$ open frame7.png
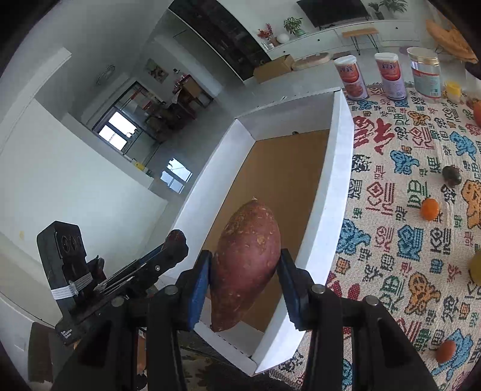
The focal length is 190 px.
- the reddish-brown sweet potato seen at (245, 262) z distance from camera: 0.10 m
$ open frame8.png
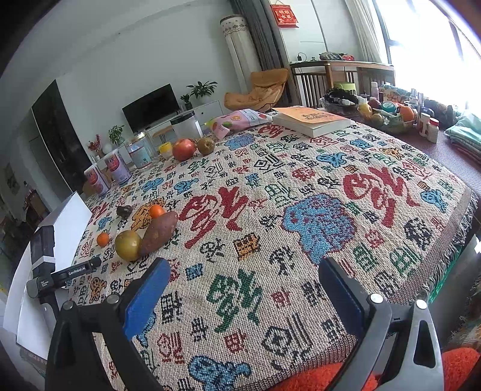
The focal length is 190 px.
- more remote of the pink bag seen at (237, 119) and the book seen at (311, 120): the pink bag
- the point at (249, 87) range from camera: 2.40 m
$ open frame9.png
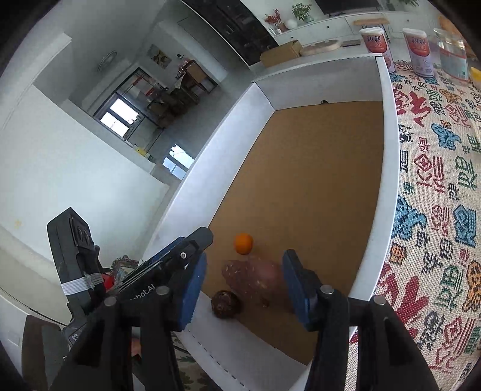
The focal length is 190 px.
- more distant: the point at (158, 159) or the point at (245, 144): the point at (158, 159)
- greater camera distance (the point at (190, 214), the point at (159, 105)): the point at (159, 105)
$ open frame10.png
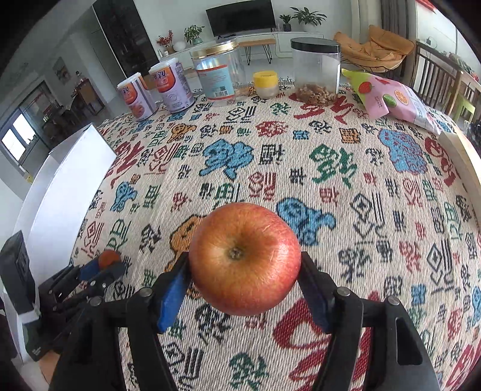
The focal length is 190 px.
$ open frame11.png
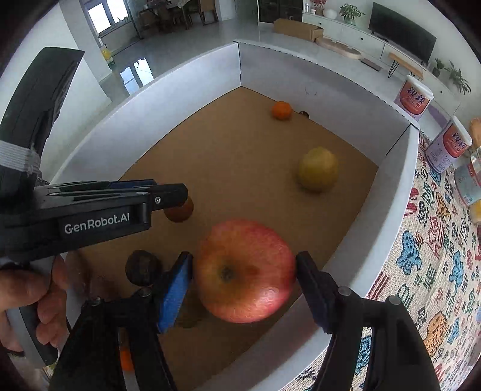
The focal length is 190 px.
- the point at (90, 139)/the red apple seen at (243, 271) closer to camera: the red apple seen at (243, 271)
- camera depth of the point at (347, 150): 0.23 m
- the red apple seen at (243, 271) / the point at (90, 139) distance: 0.23 m
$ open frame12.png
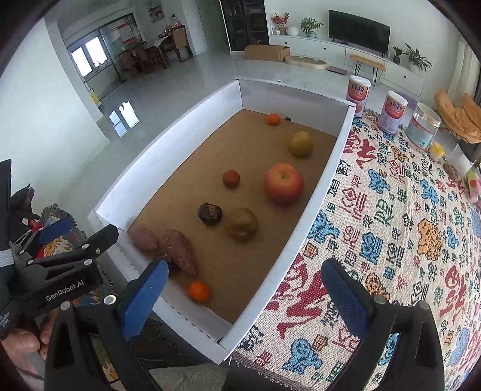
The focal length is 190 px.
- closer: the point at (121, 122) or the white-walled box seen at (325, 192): the white-walled box seen at (325, 192)
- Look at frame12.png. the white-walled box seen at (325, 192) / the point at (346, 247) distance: 0.12 m
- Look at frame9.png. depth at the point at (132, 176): 1.76 m
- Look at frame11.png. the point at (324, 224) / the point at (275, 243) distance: 0.11 m
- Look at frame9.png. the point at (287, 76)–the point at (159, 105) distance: 4.90 m
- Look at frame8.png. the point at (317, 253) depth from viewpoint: 0.19 m
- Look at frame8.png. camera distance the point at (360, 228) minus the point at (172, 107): -2.28 m
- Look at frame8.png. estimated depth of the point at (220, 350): 0.14 m
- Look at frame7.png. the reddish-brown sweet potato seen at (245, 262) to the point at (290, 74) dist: 2.83 m
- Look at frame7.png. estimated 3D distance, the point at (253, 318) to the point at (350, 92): 0.57 m
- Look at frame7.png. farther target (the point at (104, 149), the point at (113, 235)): the point at (104, 149)
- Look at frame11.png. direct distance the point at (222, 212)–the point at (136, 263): 0.11 m
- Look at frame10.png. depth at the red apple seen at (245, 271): 0.08 m
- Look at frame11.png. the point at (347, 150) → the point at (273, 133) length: 0.11 m
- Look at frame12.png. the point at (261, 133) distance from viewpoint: 0.41 m
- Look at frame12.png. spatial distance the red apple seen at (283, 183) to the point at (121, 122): 2.46 m
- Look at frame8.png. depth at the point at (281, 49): 1.74 m
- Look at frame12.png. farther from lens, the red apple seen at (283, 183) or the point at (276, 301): the red apple seen at (283, 183)
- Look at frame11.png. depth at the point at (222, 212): 0.21 m
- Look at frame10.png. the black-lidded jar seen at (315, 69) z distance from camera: 0.22 m
